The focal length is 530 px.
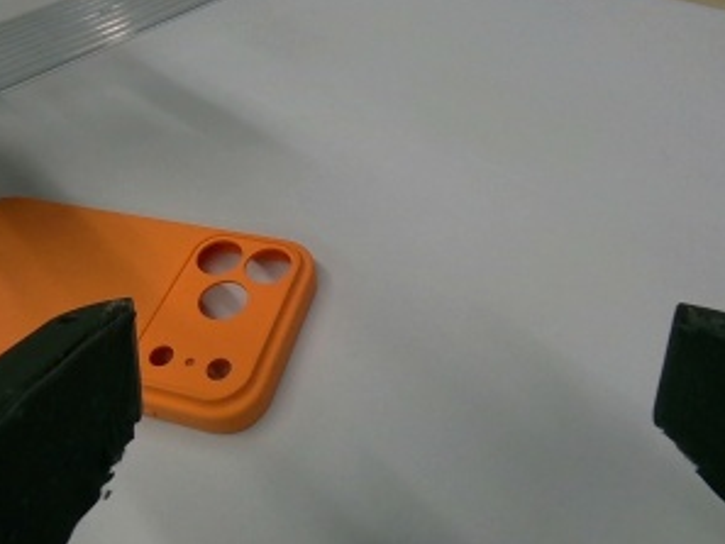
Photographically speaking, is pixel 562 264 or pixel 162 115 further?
pixel 162 115

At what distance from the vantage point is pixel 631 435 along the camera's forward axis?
157 mm

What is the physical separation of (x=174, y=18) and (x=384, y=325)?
0.295m

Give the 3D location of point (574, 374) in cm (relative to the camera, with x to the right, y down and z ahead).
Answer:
(6.8, 3.3, 17.1)

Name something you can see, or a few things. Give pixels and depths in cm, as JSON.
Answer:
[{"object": "case", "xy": [69, 262], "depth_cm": 19.7}]

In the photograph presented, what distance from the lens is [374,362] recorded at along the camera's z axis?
0.582 feet

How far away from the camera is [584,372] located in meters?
0.171

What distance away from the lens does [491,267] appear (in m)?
0.202

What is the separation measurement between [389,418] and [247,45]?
263 millimetres

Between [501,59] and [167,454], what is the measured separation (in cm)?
26.6

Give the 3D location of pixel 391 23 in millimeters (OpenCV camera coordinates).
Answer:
(19, -159, 340)

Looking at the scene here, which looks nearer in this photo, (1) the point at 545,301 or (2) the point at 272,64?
(1) the point at 545,301

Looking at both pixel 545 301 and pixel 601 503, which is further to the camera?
pixel 545 301

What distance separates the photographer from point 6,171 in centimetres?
25.7

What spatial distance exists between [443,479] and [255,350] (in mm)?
68

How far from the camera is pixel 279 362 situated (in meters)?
0.170

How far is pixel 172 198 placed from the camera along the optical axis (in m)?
0.237

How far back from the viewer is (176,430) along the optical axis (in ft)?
0.539
